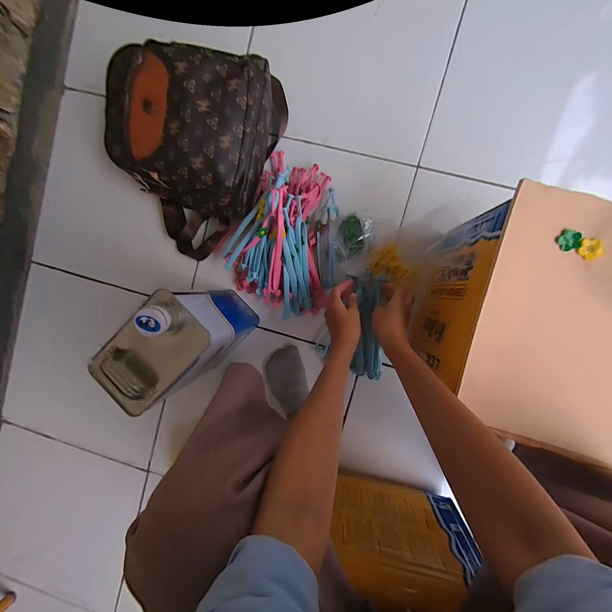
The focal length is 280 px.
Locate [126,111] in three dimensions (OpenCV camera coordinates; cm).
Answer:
(-29.1, -31.6, 45.5)

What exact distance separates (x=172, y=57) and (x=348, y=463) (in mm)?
806

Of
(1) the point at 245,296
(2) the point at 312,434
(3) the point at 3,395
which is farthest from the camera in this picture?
(3) the point at 3,395

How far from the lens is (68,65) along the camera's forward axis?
1.940 ft

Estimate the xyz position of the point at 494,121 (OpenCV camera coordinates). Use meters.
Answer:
(0.472, -0.462, 0.704)

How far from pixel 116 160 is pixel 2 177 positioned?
28.5cm

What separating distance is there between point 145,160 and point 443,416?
57.0cm

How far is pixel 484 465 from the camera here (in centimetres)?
24.0

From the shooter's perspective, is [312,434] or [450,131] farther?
[450,131]

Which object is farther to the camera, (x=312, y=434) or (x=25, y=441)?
(x=25, y=441)

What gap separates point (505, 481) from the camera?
0.225m

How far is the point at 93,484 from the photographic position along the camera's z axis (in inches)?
35.30

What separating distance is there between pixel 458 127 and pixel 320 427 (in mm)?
838

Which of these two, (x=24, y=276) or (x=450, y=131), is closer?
(x=24, y=276)

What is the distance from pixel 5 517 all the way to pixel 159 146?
0.990 meters

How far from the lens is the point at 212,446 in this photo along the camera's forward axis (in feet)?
0.882

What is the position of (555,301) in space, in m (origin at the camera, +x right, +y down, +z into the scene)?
(0.278, -0.005, 0.313)

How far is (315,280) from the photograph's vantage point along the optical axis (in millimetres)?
564

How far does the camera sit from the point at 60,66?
23.10 inches

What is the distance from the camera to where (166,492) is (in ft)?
0.770

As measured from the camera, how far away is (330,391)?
1.091 feet

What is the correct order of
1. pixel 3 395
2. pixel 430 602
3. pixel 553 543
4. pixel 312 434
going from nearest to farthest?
pixel 553 543
pixel 312 434
pixel 430 602
pixel 3 395

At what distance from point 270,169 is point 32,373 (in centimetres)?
77.5
